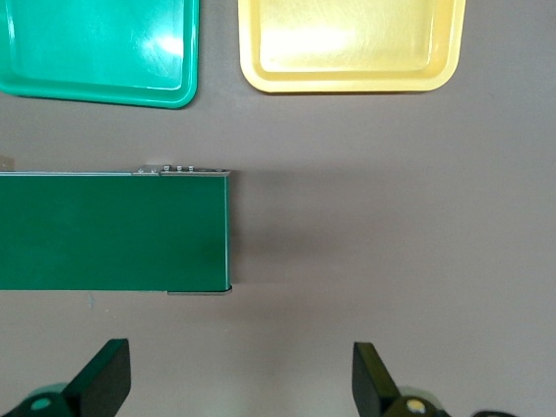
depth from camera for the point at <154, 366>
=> 59.4 centimeters.
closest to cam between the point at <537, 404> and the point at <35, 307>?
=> The point at <35, 307>.
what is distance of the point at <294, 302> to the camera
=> 57.2 centimeters.
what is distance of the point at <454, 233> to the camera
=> 55.4 centimeters.
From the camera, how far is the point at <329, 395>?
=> 62.2 centimeters.
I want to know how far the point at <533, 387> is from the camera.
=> 63.4 centimeters.
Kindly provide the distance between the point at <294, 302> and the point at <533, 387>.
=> 43.5 centimeters.
